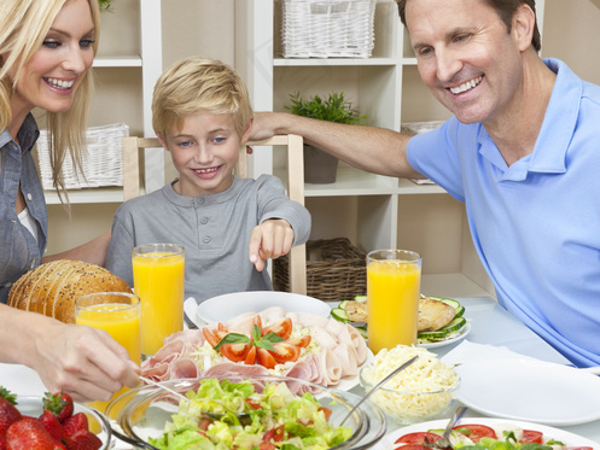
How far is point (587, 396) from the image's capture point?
3.59 feet

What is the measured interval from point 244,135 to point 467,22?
741mm

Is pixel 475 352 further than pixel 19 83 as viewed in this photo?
No

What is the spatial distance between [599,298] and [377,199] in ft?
4.92

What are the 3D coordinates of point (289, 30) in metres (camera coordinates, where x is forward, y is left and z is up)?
(2.62, 0.04, 0.67)

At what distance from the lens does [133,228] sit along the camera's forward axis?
201cm

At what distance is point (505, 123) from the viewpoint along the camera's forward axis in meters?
1.56

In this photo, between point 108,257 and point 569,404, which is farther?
point 108,257

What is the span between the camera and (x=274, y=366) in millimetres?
1052

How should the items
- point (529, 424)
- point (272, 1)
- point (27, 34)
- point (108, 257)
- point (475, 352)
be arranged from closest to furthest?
point (529, 424) < point (475, 352) < point (27, 34) < point (108, 257) < point (272, 1)

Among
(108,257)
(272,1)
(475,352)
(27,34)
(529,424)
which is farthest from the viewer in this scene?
(272,1)

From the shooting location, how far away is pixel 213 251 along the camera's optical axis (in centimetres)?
204

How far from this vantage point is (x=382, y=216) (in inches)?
114

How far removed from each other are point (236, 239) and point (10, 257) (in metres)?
0.64

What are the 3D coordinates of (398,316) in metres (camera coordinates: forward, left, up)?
(1.27, -0.16, -0.15)

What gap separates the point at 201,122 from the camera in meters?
1.93

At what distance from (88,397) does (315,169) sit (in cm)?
191

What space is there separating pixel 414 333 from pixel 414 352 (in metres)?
0.24

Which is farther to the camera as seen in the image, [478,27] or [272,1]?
[272,1]

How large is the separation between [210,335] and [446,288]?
222 cm

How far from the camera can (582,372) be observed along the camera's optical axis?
1.16 m

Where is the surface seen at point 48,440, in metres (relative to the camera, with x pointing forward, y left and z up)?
(0.70, 0.24, -0.20)

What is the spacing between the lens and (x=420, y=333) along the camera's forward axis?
1.34 metres
